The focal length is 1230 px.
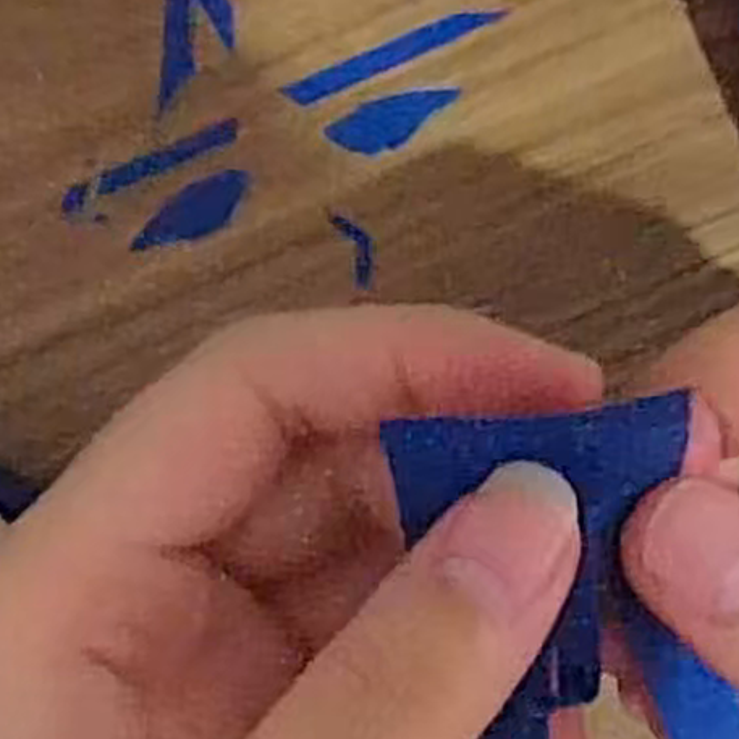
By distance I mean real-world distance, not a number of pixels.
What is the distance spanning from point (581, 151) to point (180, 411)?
0.135 meters

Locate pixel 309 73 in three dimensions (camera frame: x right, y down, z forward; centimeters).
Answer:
(-1.3, -6.2, 26.4)

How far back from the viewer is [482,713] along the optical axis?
4.96 inches

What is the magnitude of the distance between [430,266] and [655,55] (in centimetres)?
6.2

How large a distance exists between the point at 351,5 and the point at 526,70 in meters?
0.041

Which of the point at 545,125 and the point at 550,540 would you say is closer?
the point at 550,540

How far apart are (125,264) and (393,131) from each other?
6.3 cm

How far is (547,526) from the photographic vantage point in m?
0.127

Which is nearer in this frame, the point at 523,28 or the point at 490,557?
the point at 490,557

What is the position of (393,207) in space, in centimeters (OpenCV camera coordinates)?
(0.5, -3.4, 25.9)

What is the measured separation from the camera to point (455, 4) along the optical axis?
262 mm

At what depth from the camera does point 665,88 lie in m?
0.249

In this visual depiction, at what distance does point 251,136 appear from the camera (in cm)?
26.3

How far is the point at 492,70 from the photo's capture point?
10.09 inches

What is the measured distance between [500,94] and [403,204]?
3.0 cm

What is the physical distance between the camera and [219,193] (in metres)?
0.262

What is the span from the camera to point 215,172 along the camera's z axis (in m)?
0.263

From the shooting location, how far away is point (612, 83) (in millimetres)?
251

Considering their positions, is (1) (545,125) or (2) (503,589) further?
(1) (545,125)

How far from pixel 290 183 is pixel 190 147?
23mm

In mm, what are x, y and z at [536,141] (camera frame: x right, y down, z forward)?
(34, -46, 254)
